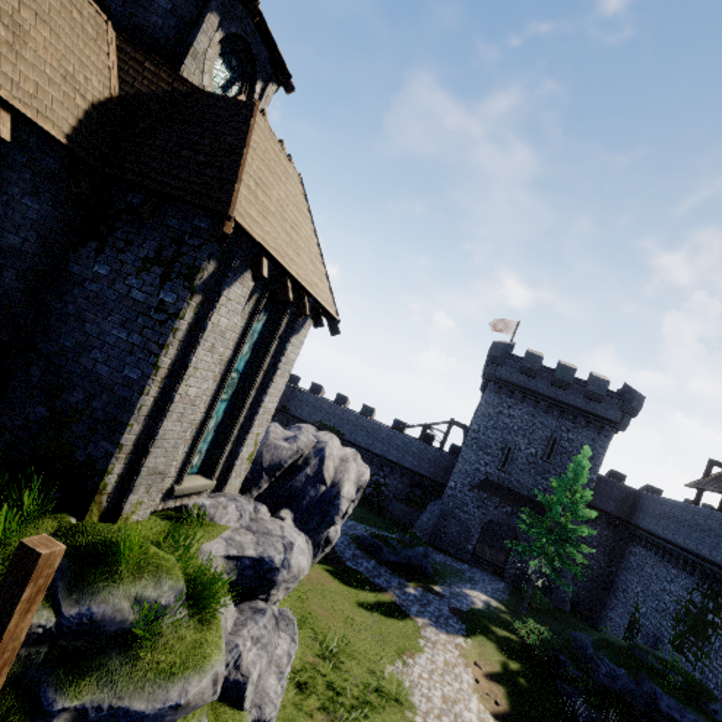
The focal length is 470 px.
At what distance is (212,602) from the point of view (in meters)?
7.85

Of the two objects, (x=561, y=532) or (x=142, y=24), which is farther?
(x=561, y=532)

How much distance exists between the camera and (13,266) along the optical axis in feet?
27.4

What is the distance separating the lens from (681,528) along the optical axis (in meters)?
28.6

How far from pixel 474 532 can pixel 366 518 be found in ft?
29.1

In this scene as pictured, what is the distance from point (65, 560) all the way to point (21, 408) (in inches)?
137

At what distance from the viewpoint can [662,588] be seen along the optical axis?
2896 cm

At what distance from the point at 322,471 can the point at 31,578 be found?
1077cm

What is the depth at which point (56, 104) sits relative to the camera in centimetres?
782

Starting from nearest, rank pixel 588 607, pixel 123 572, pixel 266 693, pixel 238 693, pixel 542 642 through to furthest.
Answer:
1. pixel 123 572
2. pixel 238 693
3. pixel 266 693
4. pixel 542 642
5. pixel 588 607

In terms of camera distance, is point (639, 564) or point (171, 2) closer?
point (171, 2)

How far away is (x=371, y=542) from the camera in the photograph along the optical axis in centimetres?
2699

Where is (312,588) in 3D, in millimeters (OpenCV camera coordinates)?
(-1940, 9040, 18542)

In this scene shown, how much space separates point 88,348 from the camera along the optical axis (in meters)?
8.59

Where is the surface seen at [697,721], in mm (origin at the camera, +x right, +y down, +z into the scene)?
(11910, 12752, 16590)

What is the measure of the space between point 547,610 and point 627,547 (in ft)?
31.2

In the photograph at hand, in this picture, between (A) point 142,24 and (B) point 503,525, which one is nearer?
(A) point 142,24

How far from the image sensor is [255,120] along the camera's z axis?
1005 cm

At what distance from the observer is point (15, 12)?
7328 millimetres

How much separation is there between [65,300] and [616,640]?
1082 inches

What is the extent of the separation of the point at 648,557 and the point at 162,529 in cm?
3457

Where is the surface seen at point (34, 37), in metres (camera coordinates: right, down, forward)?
(-5.36, -5.30, 7.65)

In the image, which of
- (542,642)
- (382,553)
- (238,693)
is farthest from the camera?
(382,553)
